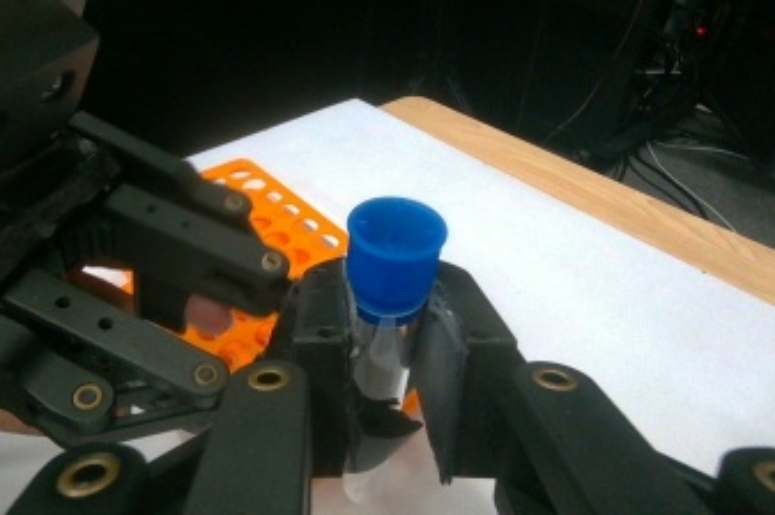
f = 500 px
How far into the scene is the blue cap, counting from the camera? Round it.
The blue cap sits about 0.07 m away.
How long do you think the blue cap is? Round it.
Roughly 0.02 m at its longest.
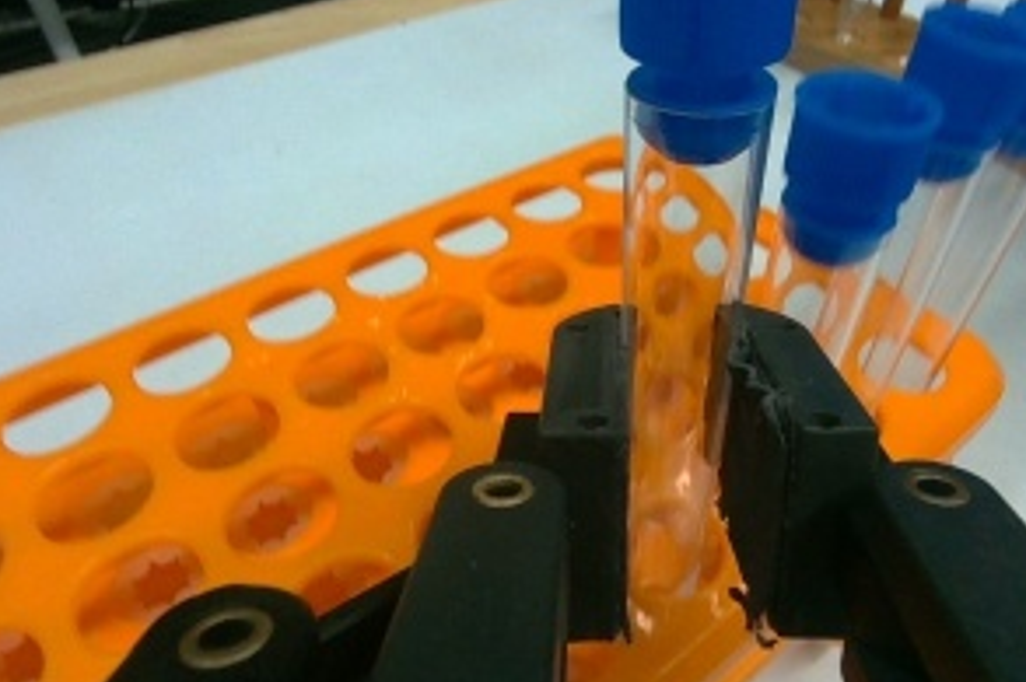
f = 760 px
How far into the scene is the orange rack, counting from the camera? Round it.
The orange rack sits about 0.14 m away.
